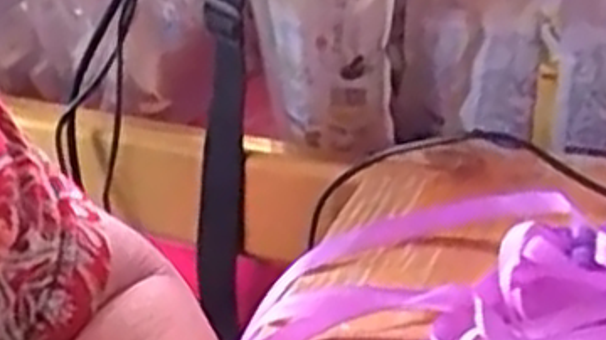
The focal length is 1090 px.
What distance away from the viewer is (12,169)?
25.8cm

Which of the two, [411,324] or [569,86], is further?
[569,86]

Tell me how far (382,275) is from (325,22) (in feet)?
0.672

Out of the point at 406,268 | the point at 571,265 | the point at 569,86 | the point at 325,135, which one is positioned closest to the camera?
the point at 571,265

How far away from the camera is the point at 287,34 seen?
619 millimetres

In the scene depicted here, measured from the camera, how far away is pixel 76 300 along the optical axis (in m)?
0.265

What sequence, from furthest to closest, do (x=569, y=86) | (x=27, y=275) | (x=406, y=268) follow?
(x=569, y=86)
(x=406, y=268)
(x=27, y=275)

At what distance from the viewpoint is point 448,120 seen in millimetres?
611

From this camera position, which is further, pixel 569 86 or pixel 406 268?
pixel 569 86

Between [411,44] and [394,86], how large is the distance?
32 mm

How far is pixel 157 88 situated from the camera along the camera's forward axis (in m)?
0.663

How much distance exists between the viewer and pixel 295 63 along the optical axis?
62.2 centimetres

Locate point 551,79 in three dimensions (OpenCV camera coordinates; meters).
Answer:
(0.128, -0.046, 0.569)

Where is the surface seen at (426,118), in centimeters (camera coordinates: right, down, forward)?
(7.0, -2.9, 62.0)

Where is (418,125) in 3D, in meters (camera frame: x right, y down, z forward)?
(0.065, -0.025, 0.625)

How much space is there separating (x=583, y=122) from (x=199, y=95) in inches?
8.60

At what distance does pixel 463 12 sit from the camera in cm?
56.7

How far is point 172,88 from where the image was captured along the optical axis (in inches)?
25.75

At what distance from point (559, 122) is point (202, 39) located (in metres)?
0.206

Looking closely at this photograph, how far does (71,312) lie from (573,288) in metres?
0.189

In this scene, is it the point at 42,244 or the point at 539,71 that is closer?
the point at 42,244

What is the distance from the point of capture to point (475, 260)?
0.433 m

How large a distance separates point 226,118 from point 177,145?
0.132 feet
